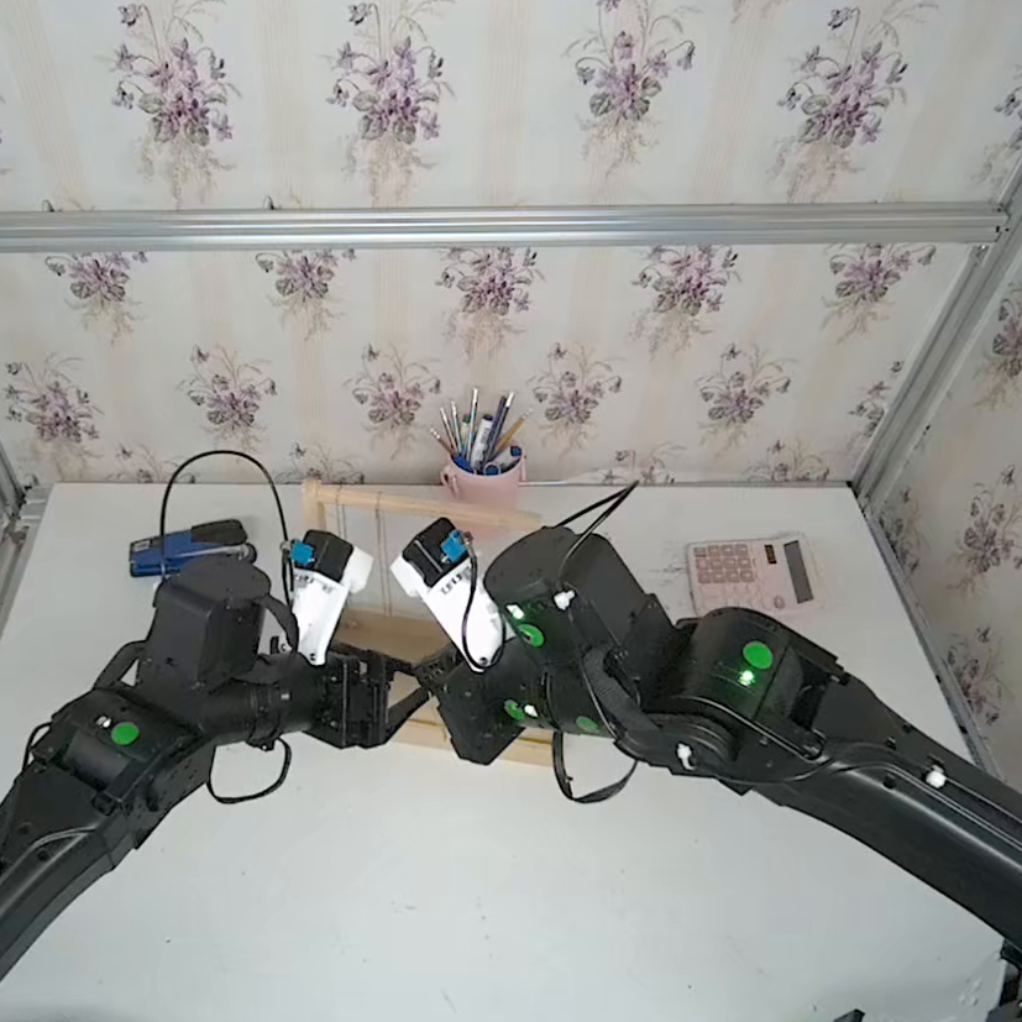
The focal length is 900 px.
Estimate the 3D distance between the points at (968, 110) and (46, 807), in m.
1.049
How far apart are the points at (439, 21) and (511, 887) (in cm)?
83.2
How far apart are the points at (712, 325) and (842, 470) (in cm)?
33.2
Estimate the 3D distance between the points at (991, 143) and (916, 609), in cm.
55.1
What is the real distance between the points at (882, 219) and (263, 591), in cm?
82.6
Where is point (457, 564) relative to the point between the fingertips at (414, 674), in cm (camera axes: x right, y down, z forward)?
2.7, -7.9, -10.9
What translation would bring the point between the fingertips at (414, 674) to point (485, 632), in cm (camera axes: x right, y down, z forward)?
4.1, -3.9, -13.0
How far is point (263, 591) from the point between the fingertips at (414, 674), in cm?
14.9
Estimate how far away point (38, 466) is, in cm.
122.8
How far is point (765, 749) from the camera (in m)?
0.420
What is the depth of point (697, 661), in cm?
45.1
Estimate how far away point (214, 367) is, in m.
1.127
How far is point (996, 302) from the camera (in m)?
1.025
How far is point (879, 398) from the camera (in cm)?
117.6
